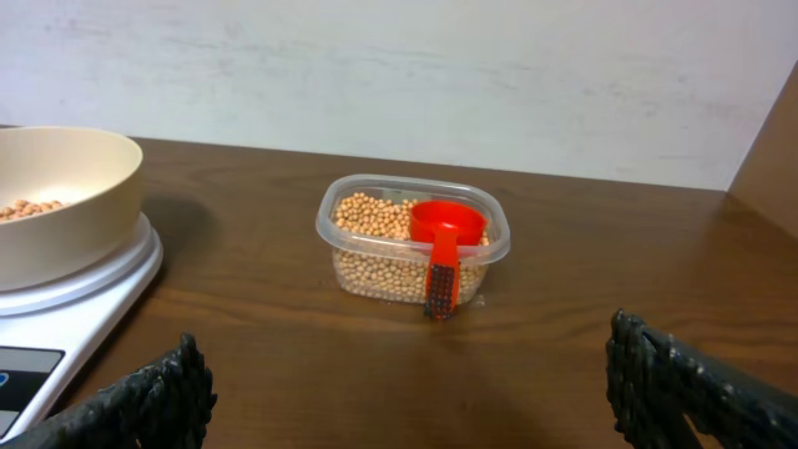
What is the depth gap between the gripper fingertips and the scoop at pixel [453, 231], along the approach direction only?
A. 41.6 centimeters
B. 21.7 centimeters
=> B
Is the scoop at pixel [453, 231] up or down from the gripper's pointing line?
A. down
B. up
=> A
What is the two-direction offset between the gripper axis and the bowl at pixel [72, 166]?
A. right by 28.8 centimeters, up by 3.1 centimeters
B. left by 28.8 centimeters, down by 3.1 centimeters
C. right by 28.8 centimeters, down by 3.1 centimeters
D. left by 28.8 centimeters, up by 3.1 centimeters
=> B
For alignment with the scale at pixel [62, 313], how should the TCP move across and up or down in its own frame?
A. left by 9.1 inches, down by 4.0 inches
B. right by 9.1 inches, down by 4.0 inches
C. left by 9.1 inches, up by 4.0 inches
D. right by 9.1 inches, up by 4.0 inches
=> A
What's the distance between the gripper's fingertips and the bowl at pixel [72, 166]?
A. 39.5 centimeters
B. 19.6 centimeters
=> A
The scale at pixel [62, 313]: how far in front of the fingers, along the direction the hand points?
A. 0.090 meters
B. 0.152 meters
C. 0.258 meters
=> B
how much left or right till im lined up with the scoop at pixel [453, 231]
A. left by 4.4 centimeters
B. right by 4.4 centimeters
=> B
